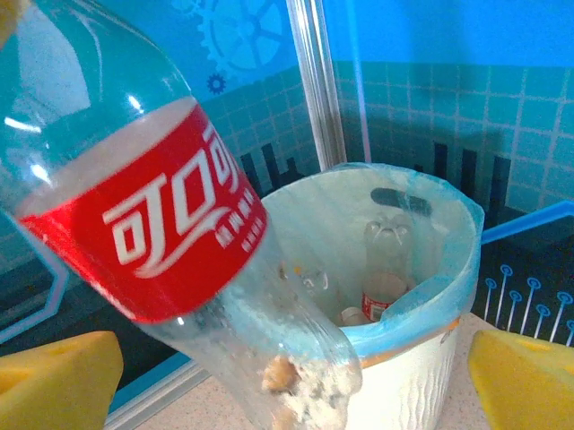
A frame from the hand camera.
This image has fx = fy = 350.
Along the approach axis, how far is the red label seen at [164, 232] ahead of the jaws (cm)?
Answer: About 1.4 centimetres.
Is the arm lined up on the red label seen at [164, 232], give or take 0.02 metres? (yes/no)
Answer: no
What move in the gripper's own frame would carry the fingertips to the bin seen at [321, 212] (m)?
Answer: Measured from the fingertips in the tool frame, the bin seen at [321, 212] lies 0.043 metres to the right, 0.136 metres down and 0.373 metres forward.
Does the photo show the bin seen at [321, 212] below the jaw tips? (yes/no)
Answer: No.
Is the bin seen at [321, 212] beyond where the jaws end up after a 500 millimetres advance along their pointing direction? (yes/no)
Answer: no
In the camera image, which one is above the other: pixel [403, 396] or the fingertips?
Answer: In the camera image, the fingertips are above pixel [403, 396].
